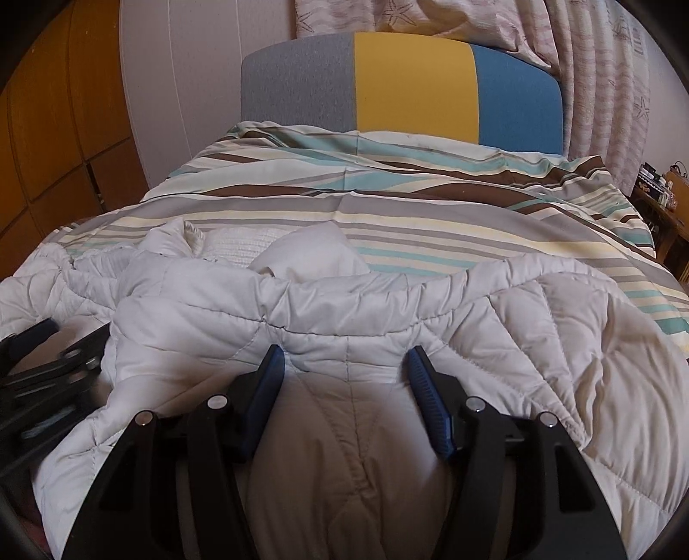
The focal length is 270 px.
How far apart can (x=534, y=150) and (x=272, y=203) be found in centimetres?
88.1

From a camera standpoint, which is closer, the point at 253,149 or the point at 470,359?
the point at 470,359

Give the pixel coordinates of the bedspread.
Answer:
(387, 215)

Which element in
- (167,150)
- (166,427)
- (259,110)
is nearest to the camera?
(166,427)

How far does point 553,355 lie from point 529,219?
0.640 feet

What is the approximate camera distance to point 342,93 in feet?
2.076

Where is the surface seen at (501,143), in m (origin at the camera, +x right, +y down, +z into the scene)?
(0.502, -0.468, 0.644)

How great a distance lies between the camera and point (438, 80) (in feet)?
1.876

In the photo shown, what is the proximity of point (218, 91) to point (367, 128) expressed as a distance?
0.814 meters

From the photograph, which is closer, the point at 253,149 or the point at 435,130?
the point at 253,149

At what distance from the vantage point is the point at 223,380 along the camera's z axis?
4.21 inches

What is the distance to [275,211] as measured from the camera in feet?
0.921

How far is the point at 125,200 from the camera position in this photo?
1.086 meters

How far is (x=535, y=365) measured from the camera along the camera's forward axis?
10.0 cm

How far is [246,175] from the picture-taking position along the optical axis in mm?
393

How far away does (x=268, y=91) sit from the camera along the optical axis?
650 millimetres

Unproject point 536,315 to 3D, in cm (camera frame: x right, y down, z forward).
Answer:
(10.5, 1.3, 11.7)

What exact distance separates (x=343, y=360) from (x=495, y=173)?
749 millimetres
